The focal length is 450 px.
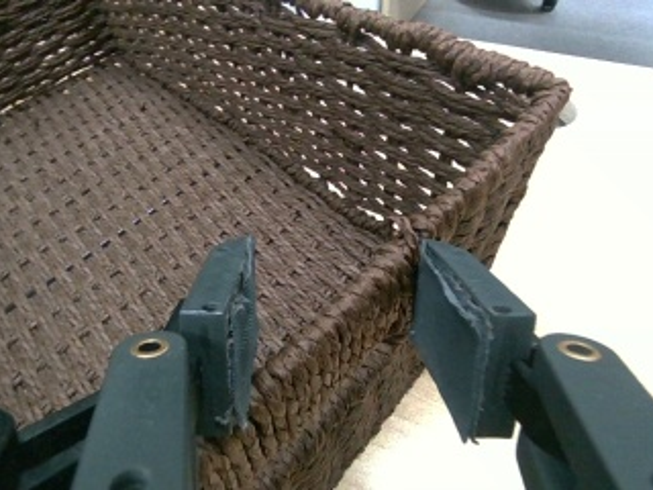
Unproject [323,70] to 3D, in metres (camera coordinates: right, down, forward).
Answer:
(-0.002, -0.086, 0.219)

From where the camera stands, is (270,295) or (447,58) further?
(270,295)

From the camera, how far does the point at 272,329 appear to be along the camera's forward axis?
213 mm

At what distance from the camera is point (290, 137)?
10.26 inches

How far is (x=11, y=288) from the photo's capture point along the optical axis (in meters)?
0.227

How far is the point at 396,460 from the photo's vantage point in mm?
187

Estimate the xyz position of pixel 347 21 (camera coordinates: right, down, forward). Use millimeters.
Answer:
(9, -100, 198)

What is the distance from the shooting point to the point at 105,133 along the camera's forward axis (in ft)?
1.004

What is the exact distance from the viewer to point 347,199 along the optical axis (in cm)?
24.9

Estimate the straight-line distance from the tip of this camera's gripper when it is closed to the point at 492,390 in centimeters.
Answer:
4.9

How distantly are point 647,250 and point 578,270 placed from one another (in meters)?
0.043

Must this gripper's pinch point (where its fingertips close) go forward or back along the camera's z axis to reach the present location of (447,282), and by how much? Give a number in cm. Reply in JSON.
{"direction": "back", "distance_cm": 2.6}

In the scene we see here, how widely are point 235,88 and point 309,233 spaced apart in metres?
0.108

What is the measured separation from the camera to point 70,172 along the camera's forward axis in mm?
282

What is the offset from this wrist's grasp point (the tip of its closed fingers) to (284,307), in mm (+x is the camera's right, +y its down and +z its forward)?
(-23, 25, 110)

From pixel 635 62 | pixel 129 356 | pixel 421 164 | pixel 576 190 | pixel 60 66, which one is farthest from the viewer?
pixel 635 62

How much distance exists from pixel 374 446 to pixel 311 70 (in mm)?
180

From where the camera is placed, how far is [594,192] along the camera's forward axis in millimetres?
282

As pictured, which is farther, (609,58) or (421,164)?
(609,58)

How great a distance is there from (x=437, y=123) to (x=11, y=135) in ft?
0.975

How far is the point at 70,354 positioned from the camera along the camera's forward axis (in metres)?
0.207

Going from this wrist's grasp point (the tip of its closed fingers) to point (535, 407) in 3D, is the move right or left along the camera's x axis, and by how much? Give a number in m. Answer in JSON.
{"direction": "right", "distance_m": 0.030}

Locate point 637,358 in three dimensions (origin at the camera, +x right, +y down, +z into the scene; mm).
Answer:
(143, 52, 214)

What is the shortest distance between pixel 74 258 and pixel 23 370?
0.065m

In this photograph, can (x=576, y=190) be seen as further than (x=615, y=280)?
Yes

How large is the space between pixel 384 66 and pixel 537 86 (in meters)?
0.066

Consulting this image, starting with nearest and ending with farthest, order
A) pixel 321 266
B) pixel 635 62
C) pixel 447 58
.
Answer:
pixel 447 58, pixel 321 266, pixel 635 62
